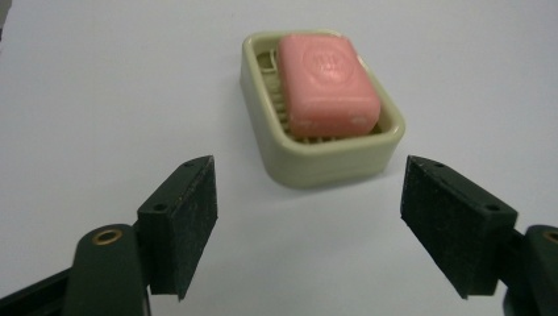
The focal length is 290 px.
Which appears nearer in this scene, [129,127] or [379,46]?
[129,127]

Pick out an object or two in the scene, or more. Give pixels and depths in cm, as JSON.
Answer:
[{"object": "cream soap dish", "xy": [323, 163], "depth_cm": 16.1}, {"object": "pink soap bar", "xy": [328, 86], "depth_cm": 16.2}]

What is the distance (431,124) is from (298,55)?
123 millimetres

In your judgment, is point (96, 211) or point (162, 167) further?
point (162, 167)

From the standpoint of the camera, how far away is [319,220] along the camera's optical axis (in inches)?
6.50

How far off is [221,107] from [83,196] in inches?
4.11

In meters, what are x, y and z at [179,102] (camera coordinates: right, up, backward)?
(-0.074, 0.042, -0.212)

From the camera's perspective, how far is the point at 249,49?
0.206m

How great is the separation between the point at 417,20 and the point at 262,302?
340mm

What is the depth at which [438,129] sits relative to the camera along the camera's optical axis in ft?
0.724

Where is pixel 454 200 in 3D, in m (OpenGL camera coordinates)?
(0.047, -0.011, -0.076)

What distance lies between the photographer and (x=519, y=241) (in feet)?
0.220

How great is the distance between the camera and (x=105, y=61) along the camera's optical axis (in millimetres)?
232

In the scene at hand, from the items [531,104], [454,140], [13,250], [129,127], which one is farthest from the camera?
[531,104]

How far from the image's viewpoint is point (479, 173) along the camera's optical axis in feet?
0.652

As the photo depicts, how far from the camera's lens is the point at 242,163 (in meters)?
0.184

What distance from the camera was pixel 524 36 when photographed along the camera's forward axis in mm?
327

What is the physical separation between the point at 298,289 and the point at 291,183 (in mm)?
58
